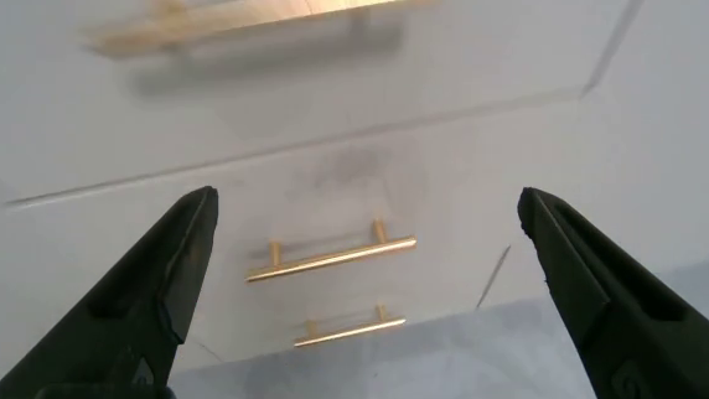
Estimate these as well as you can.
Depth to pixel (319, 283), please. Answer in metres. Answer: Roughly 0.541 meters.
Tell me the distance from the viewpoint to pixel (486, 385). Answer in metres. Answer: The camera is 0.728 meters from pixel (486, 385).
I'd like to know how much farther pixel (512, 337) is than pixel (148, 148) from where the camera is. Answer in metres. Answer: 0.476 meters farther.
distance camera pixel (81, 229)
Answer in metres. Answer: I'd say 0.352 meters.
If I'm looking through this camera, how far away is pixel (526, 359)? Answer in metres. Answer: 0.751 meters or so.
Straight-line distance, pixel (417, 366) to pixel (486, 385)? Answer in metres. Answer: Roughly 0.126 meters.
